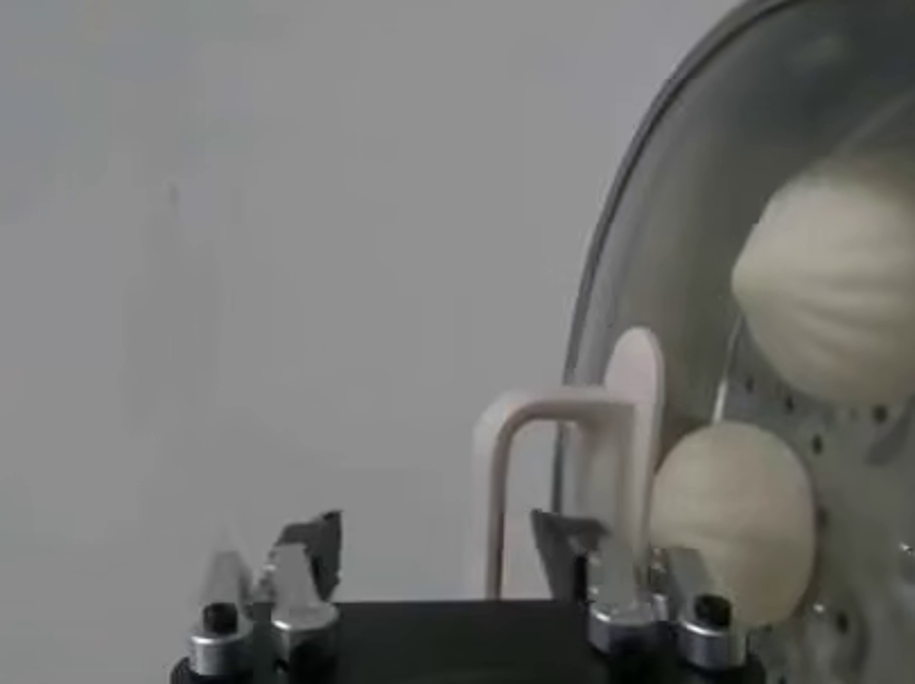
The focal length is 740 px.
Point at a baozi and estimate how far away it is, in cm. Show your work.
Position in the image: (866, 258)
Endpoints: (854, 157), (873, 402)
Size in pixels = sqrt((873 - 854)^2 + (402 - 157)^2) = 246 px
Physical size ≈ 7.1 cm
Distance from the camera = focal length * physical size / size in pixels = 740 * 7.1 / 246 = 21.4 cm
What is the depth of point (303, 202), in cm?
54.1
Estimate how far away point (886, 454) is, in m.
0.236
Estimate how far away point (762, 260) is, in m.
0.222
